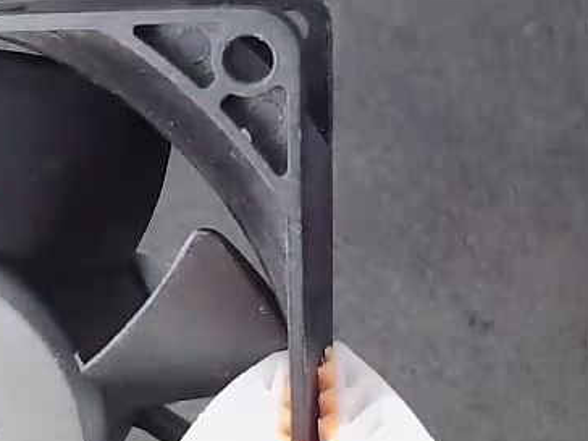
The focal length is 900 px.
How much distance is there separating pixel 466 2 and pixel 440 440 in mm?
109

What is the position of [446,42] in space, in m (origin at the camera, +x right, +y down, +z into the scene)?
(0.036, -0.041, 0.202)

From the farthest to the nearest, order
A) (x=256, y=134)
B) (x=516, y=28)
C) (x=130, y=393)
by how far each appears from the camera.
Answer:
(x=516, y=28) → (x=130, y=393) → (x=256, y=134)

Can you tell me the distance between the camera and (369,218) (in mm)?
214

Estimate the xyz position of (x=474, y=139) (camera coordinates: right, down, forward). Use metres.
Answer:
(0.042, -0.019, 0.206)

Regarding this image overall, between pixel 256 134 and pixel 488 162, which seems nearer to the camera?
pixel 256 134

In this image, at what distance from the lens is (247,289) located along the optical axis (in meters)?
0.137

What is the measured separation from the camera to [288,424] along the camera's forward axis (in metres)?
0.129

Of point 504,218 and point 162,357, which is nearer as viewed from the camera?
point 162,357

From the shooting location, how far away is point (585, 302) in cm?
20.6

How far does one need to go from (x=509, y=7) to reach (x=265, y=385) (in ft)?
0.364

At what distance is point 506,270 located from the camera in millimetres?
209

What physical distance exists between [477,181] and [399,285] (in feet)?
0.104

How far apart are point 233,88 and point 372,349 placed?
11.9 centimetres

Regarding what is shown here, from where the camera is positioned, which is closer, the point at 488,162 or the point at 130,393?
the point at 130,393

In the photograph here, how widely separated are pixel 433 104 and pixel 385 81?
0.013 metres

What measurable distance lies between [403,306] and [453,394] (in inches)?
1.04

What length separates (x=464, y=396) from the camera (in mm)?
217

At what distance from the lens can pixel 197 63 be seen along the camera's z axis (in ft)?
0.382

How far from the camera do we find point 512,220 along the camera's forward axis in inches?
8.15

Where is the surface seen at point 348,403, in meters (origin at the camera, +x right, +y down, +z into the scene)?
(0.008, 0.028, 0.134)

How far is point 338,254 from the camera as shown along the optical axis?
21.7 cm

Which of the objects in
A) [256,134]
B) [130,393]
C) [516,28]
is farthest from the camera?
[516,28]
